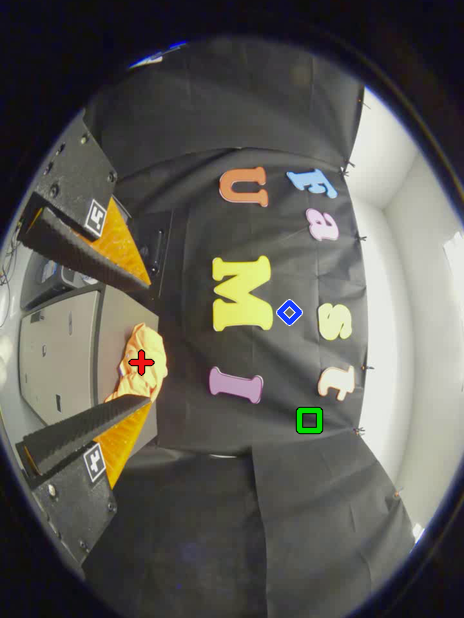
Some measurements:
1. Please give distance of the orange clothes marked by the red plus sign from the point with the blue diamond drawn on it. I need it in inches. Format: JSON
{"value_in": 30.6}
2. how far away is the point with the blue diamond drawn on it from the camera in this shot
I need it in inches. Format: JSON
{"value_in": 37.5}
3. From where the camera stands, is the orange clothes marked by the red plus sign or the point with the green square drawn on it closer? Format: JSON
{"value": "orange clothes marked by the red plus sign"}
